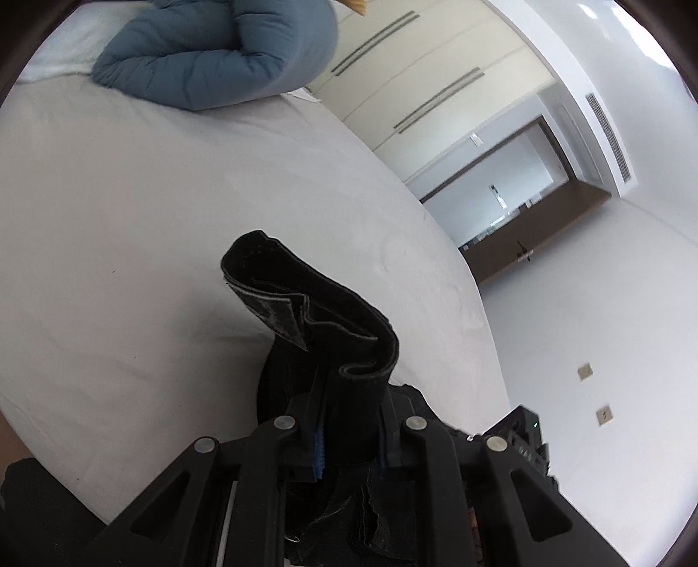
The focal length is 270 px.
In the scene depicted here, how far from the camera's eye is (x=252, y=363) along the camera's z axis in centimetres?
23.6

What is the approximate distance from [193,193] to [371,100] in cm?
228.7

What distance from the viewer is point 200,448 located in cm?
6.2

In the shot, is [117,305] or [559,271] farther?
[559,271]

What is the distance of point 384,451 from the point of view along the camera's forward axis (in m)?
0.072

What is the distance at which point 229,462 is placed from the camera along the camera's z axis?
6.3 cm

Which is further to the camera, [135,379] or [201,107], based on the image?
[201,107]

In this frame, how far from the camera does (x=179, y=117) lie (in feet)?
1.063

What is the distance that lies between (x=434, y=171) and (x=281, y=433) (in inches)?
112.37

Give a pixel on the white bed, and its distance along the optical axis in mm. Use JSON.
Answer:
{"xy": [130, 209], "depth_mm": 208}

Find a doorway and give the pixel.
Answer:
(523, 209)

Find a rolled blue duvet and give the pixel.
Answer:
[227,52]

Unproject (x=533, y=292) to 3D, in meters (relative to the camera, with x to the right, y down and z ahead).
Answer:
(1.446, -0.073, 1.722)

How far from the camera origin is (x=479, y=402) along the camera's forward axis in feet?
2.040

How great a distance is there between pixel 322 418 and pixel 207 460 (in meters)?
0.043

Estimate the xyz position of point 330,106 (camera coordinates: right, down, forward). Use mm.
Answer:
(-147, -1761, 1966)

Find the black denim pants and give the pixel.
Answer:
(314, 322)

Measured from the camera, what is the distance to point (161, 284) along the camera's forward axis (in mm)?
206

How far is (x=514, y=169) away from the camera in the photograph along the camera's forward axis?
2.838 meters

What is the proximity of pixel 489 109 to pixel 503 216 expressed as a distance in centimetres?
196.0

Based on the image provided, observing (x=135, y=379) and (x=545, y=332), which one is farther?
(x=545, y=332)
